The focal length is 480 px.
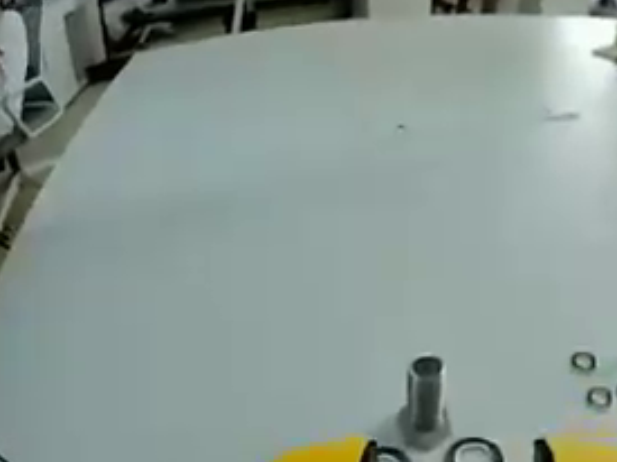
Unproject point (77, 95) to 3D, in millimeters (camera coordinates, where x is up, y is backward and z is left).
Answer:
(1014, -3316, 1881)

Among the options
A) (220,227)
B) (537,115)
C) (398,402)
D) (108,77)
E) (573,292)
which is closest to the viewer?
(398,402)

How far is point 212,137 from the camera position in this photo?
591mm

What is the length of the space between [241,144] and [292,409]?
1.184 ft

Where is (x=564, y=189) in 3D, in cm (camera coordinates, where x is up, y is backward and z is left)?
(4.3, -42.0, -25.1)

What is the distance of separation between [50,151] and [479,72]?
8.769 ft

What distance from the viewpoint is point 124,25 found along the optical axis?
4.056 meters

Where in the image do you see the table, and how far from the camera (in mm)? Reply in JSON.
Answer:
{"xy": [373, 200], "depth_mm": 441}

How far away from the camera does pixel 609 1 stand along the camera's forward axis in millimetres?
2827

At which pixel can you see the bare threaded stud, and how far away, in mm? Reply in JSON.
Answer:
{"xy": [425, 398], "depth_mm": 220}

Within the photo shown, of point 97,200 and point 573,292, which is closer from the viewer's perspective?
point 573,292

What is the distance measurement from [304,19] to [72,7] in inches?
81.16

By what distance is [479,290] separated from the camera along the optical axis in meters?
0.333

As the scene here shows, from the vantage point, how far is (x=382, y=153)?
510mm

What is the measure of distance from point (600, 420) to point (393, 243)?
0.705 feet

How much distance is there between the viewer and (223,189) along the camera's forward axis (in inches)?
19.26

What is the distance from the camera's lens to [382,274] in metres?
0.362

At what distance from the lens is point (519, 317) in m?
0.306

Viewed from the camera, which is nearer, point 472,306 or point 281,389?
point 281,389
